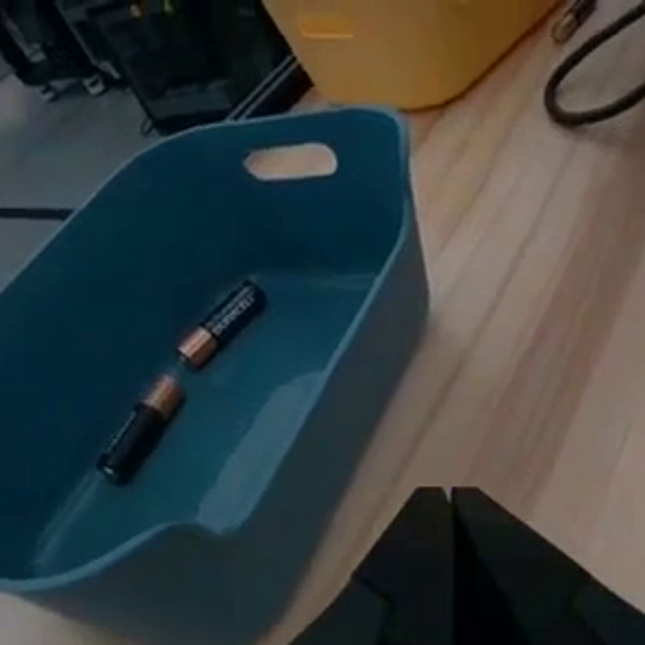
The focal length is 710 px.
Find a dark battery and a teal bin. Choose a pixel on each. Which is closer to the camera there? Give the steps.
Dark battery: pixel (246, 302), depth: about 32.7 cm
Teal bin: pixel (163, 557), depth: about 16.9 cm
Comparison: 16.9 < 32.7
Answer: teal bin
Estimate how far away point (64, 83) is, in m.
3.636
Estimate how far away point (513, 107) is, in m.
0.390
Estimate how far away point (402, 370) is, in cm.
27.5
